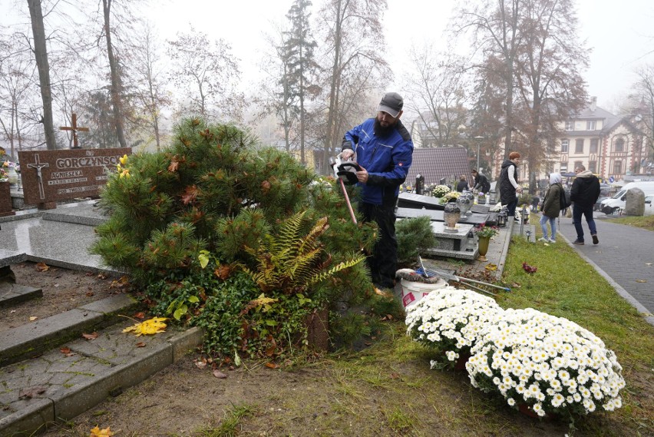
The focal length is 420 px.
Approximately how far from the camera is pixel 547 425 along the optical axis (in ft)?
8.26

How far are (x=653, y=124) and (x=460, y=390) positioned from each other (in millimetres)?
60427

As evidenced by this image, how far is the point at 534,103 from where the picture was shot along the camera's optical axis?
28.7 meters

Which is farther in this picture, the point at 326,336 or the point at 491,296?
the point at 491,296

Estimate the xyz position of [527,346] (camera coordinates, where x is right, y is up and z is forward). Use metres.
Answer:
(1.24, -0.79, 2.56)

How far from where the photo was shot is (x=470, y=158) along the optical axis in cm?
3534

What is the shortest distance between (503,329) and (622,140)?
7728 cm

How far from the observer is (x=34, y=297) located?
142 inches

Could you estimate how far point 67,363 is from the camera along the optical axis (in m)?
2.60

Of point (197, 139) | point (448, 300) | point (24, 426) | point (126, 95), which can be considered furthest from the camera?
point (126, 95)

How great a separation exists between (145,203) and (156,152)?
2.13 feet

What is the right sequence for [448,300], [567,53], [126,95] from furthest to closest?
[567,53] > [126,95] > [448,300]

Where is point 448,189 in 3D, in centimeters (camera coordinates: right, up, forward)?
(397, 95, 1357)

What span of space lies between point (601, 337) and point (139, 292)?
4336 mm

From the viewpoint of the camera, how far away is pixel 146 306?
341cm

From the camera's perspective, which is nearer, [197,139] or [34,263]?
[197,139]

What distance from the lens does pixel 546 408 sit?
8.10ft

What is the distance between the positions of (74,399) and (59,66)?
21.9m

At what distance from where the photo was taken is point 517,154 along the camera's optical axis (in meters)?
10.5

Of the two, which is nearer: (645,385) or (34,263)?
(645,385)

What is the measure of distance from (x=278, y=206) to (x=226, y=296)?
3.50ft

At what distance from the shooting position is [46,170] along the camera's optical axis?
31.2 feet

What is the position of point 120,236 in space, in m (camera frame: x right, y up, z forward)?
(-1.70, -0.15, 3.42)
